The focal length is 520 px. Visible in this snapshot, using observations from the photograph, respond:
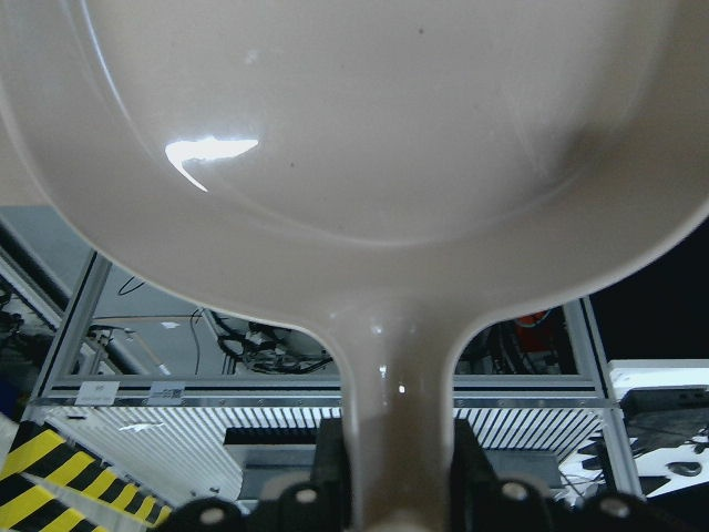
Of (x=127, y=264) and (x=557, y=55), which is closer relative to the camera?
(x=127, y=264)

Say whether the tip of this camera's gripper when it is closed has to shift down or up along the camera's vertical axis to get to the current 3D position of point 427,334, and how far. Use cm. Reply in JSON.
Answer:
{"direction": "up", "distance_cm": 3.9}

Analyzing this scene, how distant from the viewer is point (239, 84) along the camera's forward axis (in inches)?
7.10

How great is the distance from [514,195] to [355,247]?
59 mm

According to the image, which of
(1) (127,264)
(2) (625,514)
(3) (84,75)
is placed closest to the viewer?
(2) (625,514)

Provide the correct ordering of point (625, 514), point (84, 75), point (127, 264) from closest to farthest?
point (625, 514) < point (127, 264) < point (84, 75)

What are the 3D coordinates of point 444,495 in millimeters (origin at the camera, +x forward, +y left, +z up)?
(119, -20, -53)

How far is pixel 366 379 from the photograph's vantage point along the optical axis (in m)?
0.133

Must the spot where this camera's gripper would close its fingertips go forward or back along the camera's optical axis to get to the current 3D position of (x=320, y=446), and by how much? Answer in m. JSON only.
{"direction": "back", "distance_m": 0.019}

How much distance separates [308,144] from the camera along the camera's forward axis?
0.185 m

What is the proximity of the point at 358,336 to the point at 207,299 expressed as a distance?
4.2 centimetres

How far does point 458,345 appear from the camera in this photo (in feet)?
0.437

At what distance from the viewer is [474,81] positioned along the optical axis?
17.5 cm

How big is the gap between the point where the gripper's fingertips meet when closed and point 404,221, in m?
0.078

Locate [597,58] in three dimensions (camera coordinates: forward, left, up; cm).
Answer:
(16.7, -7.8, 6.8)

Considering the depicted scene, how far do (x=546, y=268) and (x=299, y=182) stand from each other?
0.293ft

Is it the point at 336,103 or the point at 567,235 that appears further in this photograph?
the point at 336,103

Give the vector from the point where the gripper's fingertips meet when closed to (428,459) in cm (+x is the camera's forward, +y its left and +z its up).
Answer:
(-3.9, -0.5, 1.2)

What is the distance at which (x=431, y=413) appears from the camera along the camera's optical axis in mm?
126

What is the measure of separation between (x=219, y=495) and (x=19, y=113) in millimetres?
1464

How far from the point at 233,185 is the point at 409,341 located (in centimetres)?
9.0

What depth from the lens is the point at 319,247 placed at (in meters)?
0.180

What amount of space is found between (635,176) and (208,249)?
133 millimetres

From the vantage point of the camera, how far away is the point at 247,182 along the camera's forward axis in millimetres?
185

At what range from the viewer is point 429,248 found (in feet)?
0.589

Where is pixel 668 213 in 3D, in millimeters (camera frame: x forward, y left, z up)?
(138, -84, 14)

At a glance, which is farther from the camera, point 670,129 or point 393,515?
point 670,129
